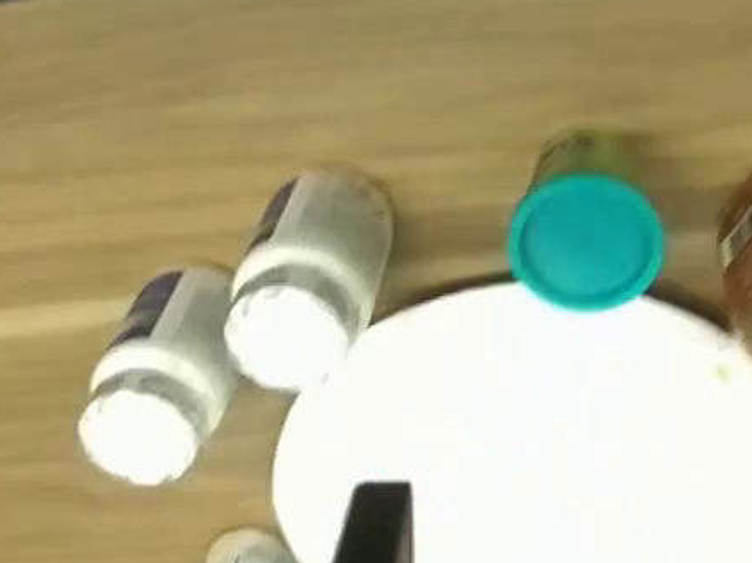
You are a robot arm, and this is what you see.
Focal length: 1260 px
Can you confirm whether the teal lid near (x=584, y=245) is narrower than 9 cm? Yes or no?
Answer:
Yes.
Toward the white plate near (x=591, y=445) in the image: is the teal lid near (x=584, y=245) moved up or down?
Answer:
Down.
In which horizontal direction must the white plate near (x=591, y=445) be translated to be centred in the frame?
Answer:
Left.
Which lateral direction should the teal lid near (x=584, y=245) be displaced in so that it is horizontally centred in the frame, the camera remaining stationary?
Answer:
Left.
